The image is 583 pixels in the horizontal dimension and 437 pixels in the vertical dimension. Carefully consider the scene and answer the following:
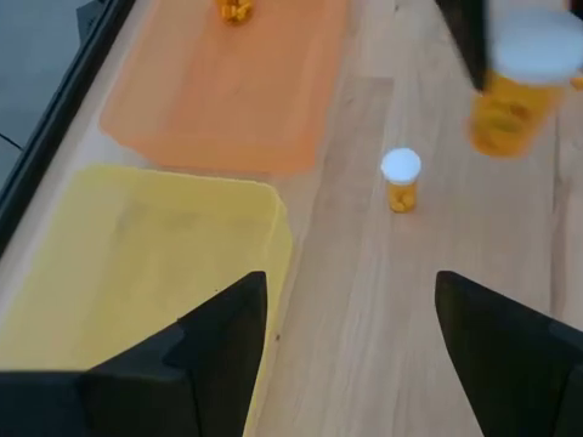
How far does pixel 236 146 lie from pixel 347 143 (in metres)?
0.101

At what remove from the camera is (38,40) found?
200.4 cm

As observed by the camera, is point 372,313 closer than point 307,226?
Yes

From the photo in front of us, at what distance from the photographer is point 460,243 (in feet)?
0.966

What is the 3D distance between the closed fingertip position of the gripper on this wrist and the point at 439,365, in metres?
0.198

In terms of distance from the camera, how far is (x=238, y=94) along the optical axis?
41.0 cm

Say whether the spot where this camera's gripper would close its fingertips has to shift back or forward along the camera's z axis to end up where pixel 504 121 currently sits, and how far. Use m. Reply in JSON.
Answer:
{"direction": "forward", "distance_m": 0.083}

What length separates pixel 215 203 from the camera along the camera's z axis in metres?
0.335

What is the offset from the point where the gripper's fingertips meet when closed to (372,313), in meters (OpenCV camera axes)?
(0.044, 0.052, 0.184)

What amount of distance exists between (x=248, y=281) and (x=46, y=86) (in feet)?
7.082

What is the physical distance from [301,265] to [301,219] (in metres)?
0.041

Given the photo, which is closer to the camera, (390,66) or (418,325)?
(418,325)

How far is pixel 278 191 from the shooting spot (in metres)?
0.355

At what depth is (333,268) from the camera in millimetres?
314

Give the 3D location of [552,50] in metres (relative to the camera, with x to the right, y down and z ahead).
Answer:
(0.113, -0.073, 0.162)

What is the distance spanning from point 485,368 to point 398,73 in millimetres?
344

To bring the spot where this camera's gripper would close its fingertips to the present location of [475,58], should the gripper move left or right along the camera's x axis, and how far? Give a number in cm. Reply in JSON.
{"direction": "right", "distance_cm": 6.5}

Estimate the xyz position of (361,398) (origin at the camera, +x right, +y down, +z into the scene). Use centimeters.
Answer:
(4.9, 12.7, 27.2)

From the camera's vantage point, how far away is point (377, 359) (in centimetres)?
27.9

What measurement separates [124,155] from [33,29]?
7.076ft

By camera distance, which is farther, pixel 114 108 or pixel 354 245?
pixel 114 108

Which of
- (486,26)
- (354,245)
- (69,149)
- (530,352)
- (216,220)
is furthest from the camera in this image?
(69,149)

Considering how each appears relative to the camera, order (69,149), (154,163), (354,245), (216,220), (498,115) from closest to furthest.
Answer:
(498,115) → (354,245) → (216,220) → (154,163) → (69,149)

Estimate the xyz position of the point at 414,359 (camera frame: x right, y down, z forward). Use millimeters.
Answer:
(88, 100, 272)

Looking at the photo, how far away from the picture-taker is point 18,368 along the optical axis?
30.6 centimetres

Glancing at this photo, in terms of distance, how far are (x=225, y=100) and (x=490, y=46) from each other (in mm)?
292

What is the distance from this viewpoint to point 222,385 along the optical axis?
0.074 m
